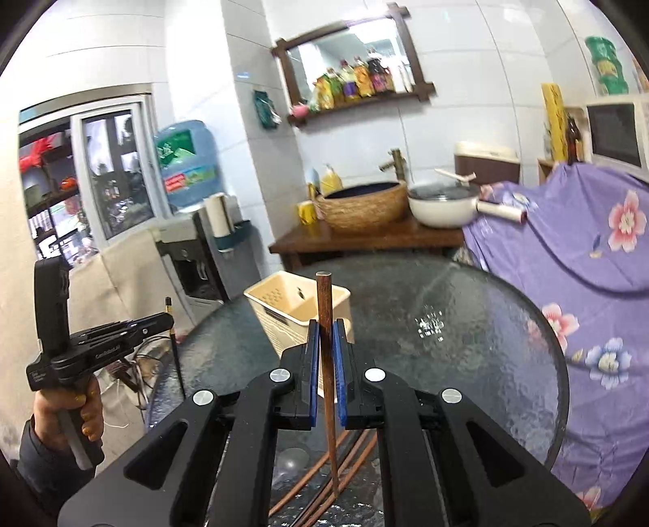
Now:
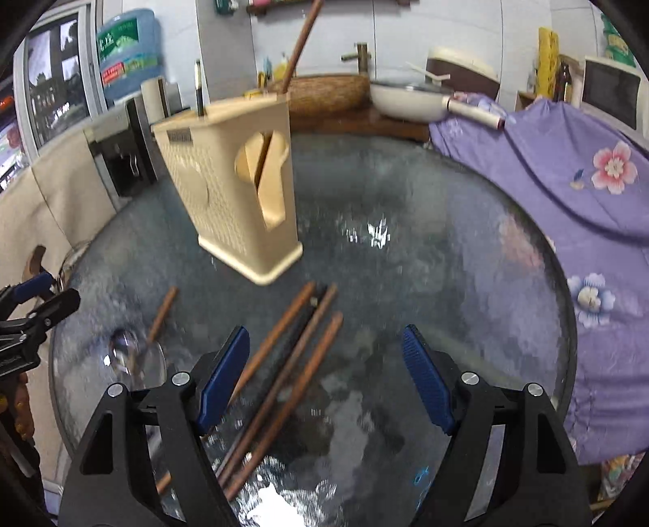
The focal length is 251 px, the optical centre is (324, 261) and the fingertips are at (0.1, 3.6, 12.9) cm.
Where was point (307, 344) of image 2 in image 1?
[363, 441]
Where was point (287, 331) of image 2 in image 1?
[349, 435]
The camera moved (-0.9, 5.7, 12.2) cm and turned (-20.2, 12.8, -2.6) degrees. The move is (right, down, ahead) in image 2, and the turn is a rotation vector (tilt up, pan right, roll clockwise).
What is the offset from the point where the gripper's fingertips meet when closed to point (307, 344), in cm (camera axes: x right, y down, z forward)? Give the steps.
Same point in image 1: (363, 441)
Lens distortion: too large to triangulate
Depth by eye ~ 18.7 cm
Right of the camera ~ -1.3 cm
Down from the camera ~ 6.4 cm
Offset = (right, down, depth) - fingertips = (-1.3, 6.4, 18.7) - (0.1, 3.6, 12.9) = (-1.4, 2.8, 5.8) cm
Between the fingers? no
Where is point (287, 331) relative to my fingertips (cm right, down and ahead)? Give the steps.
Same point in image 1: (349, 435)
Lens distortion: too large to triangulate
Depth by eye ~ 19.6 cm
Right of the camera ~ -3.0 cm
Down from the camera ~ 5.6 cm
Offset = (right, down, depth) - fingertips = (-3.0, 5.6, 19.6) - (0.1, 3.6, 12.9) = (-3.1, 2.0, 6.7) cm
Between the fingers? no
